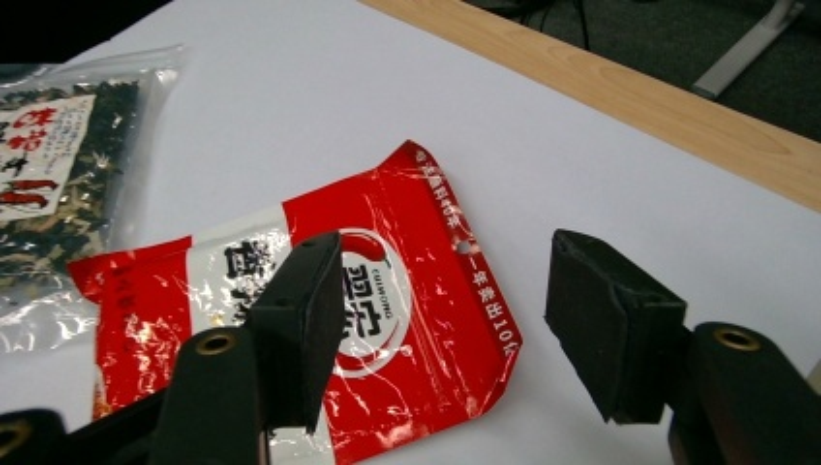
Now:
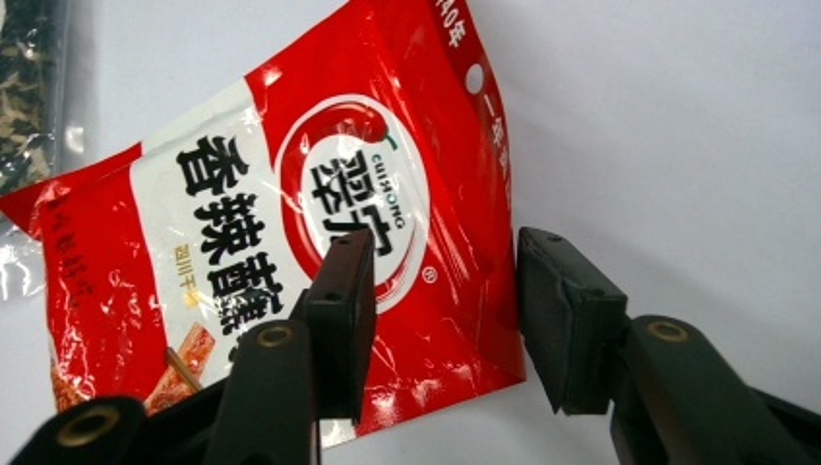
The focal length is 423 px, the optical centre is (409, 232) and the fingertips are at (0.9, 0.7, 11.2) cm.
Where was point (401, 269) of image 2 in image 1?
[385, 345]
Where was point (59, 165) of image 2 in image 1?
[111, 246]
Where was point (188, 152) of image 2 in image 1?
[234, 248]
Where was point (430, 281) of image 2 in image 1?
[407, 355]
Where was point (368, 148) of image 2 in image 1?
[370, 264]
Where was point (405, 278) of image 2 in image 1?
[388, 351]
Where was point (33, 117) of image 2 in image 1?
[96, 208]
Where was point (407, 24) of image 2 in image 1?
[404, 191]
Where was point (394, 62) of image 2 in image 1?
[394, 213]
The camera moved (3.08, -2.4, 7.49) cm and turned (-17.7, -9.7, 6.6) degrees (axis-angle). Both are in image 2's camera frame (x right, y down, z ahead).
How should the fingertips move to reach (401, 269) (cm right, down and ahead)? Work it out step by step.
Same point in image 1: (385, 345)
Lens distortion: small
Without the rotation = (385, 345) rotated by (17.7, 9.7, -6.6) degrees = (462, 210)
Shift in x = 462 - 401 = 61 px
Pixels from centre = 462 - 409 = 53 px
Depth = (focal length × move right - pixels from centre × move ahead) / shift = (423 × 3.08 - 53 × 7.49) / 61 = (1302.84 - 396.97) / 61 = 905.87 / 61 = 14.9 cm
Right of the camera = (x - centre x) × depth / focal length = (401 - 409) × 14.9 / 423 = -0.3 cm
Down from the camera = (y - centre y) × depth / focal length = (269 - 232) × 14.9 / 423 = 1.3 cm
Offset = (right, down, depth) - fingertips = (-0.3, 1.3, 14.9) - (0.9, 0.7, 11.2) = (-1.2, 0.6, 3.7) cm
If I closed now, would that point be between the fingertips? no
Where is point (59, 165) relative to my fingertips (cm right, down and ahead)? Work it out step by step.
Same point in image 1: (111, 246)
Lens distortion: small
Without the rotation = (111, 246) rotated by (17.7, 9.7, -6.6) degrees = (198, 146)
Shift in x = 198 - 59 = 139 px
Pixels from centre = 198 - 409 = -211 px
Depth = (focal length × move right - pixels from centre × move ahead) / shift = (423 × 3.08 - (-211) × 7.49) / 139 = (1302.84 - (-1580.39)) / 139 = 2883.23 / 139 = 20.7 cm
Right of the camera ≈ -17.4 cm
Down from the camera ≈ -3.3 cm
Offset = (right, down, depth) - fingertips = (-17.4, -3.3, 20.7) - (0.9, 0.7, 11.2) = (-18.3, -4.0, 9.5) cm
If I closed now, would that point be between the fingertips? no
